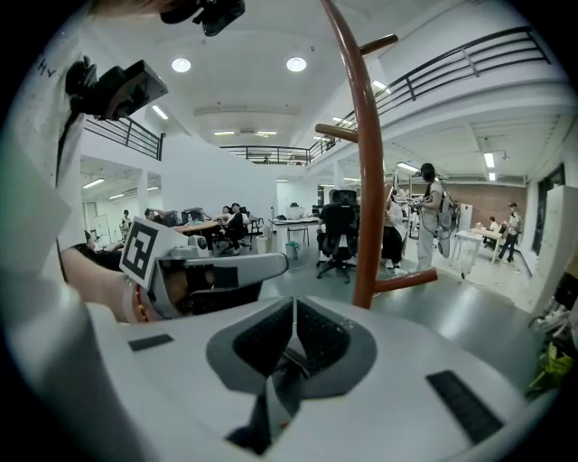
**Along the viewing direction, how far away is the pole at (367, 181)? Spell it out.**
sixteen centimetres

**Please determine how far apart the surface at (287, 124) and the surface at (294, 111) are. Spell it out.**
one hundred fifteen centimetres

